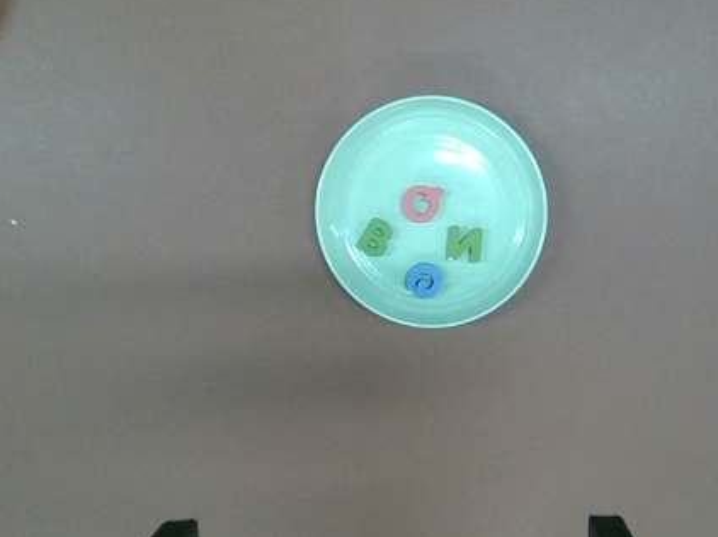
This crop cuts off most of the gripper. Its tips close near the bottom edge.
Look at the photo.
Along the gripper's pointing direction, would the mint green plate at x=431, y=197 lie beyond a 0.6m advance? no
